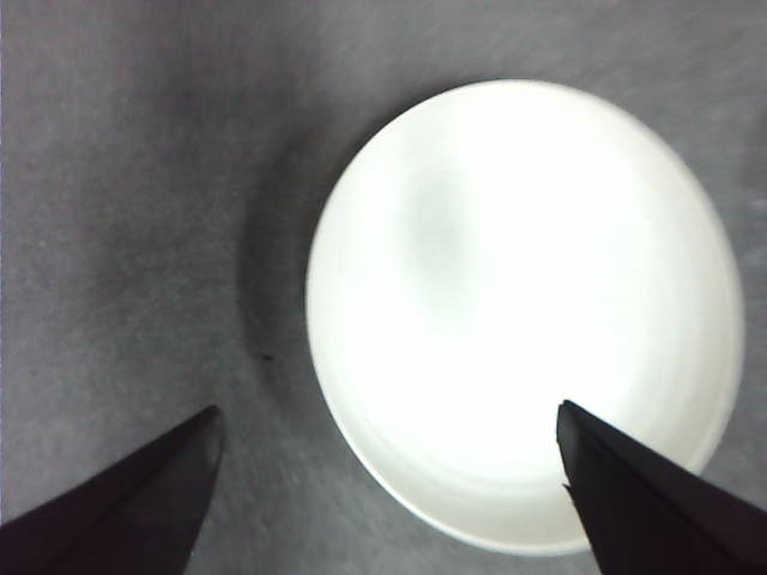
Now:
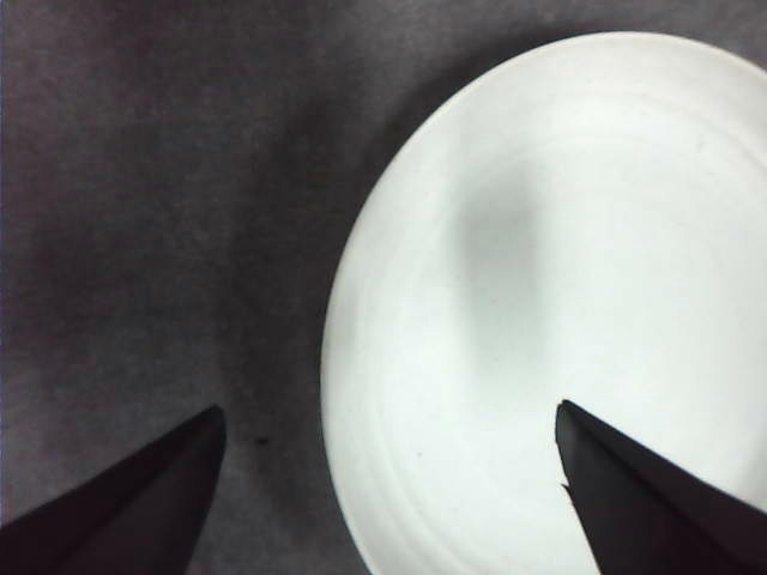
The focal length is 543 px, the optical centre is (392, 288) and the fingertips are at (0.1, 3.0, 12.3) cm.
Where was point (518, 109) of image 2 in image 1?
[441, 132]
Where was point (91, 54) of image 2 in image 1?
[154, 100]
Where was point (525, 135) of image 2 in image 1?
[448, 152]
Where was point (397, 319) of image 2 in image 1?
[361, 275]
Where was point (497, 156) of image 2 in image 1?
[428, 165]
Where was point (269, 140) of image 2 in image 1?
[271, 153]
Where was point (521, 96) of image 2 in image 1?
[444, 123]
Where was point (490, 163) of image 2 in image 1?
[423, 170]
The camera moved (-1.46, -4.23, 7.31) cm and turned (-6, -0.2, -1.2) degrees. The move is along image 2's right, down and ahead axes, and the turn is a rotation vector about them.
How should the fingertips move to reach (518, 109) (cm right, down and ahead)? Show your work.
Same point in image 1: (441, 132)
Lens distortion: small
Without the rotation = (441, 132) rotated by (6, 0.2, 1.2) degrees = (449, 69)
Parallax in x = 449 - 518 = -69 px
Pixels from centre = 449 - 392 = 57 px
Depth = (focal length * move right - pixels from centre * move ahead) / parallax = (543 * (-1.46) - 57 * 7.31) / (-69) = (-792.78 - 416.67) / (-69) = -1209.45 / (-69) = 17.5 cm
Right of the camera = (x - centre x) * depth / focal length = (518 - 392) * 17.5 / 543 = 4.1 cm
Down from the camera = (y - centre y) * depth / focal length = (109 - 288) * 17.5 / 543 = -5.8 cm
Offset = (right, down, depth) - fingertips = (4.1, -5.8, 17.5) - (0.1, 3.0, 12.3) = (4.0, -8.8, 5.2) cm
Would the fingertips close on that exact spot? no
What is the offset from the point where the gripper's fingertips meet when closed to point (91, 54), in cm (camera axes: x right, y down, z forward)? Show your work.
Same point in image 1: (154, 100)
Lens distortion: small
Without the rotation = (154, 100) rotated by (6, 0.2, 1.2) degrees = (151, 29)
Parallax in x = 151 - 91 = 60 px
Pixels from centre = 151 - 392 = -241 px
Depth = (focal length * move right - pixels from centre * move ahead) / parallax = (543 * (-1.46) - (-241) * 7.31) / 60 = (-792.78 - (-1761.71)) / 60 = 968.93 / 60 = 16.1 cm
Right of the camera = (x - centre x) * depth / focal length = (91 - 392) * 16.1 / 543 = -8.9 cm
Down from the camera = (y - centre y) * depth / focal length = (54 - 288) * 16.1 / 543 = -6.9 cm
Offset = (right, down, depth) - fingertips = (-8.9, -6.9, 16.1) - (0.1, 3.0, 12.3) = (-9.0, -9.9, 3.8) cm
Would the fingertips close on that exact spot? no
